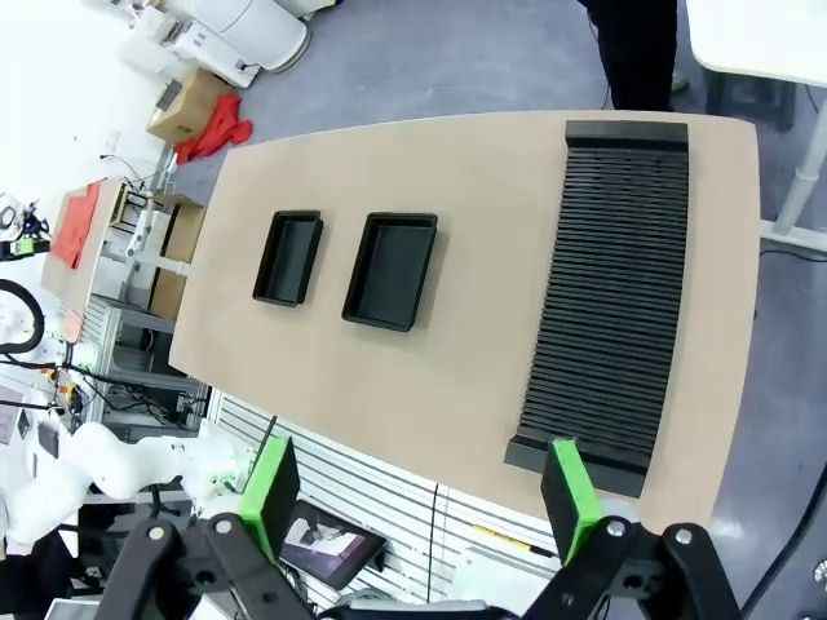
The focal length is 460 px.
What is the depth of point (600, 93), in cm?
153.3
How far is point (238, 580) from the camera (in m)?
0.075
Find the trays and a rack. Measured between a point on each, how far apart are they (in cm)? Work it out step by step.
Trays: at (287, 257), depth ≈ 91.1 cm
Rack: at (610, 284), depth ≈ 55.3 cm
Difference across the image ≈ 51.4 cm
Depth difference = 91.1 − 55.3 = 35.8 cm
Total distance = √(difference across the image² + depth difference²) = √(51.4² + 35.8²) = 62.6 cm
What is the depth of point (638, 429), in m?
0.502
